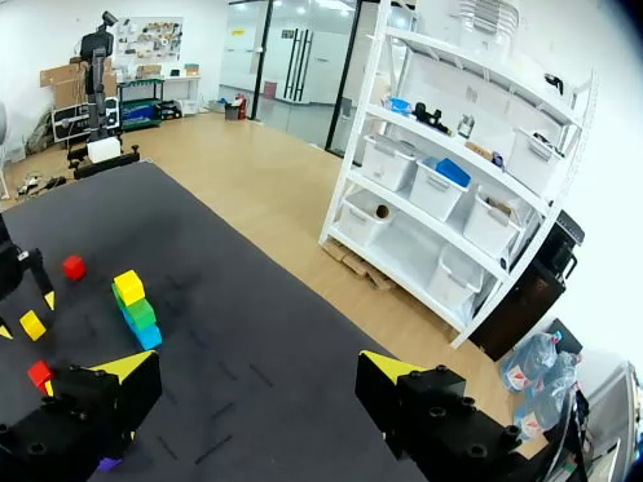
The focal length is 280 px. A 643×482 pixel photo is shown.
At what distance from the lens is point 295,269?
162.1cm

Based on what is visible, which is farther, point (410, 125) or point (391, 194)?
point (391, 194)

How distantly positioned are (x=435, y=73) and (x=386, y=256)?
124.6 centimetres

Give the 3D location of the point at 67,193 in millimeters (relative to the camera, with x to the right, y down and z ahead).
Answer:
(-673, -151, 497)

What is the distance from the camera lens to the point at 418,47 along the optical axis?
4.117 feet

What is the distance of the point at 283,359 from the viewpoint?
36.5 cm

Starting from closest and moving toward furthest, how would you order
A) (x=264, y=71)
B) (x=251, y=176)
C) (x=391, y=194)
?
(x=391, y=194)
(x=251, y=176)
(x=264, y=71)

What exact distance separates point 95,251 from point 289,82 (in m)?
3.788

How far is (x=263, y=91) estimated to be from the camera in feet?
12.150

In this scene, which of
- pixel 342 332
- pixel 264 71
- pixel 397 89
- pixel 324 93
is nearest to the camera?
pixel 342 332

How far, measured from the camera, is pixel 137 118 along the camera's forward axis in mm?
2794

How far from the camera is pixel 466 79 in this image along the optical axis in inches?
51.36

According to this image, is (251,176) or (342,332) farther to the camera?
(251,176)

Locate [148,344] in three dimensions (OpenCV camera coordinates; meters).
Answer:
(-0.231, 0.141, 0.298)

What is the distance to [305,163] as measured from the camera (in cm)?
299.4

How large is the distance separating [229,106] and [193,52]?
1147 mm

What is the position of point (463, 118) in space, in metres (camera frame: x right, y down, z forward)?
(0.749, -0.619, 1.156)

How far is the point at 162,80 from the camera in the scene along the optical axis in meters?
2.880

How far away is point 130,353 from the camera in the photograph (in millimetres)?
285

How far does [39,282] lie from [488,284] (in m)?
2.031

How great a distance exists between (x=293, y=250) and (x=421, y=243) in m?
0.930

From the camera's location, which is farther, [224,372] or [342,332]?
[342,332]

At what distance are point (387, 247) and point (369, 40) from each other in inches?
99.01
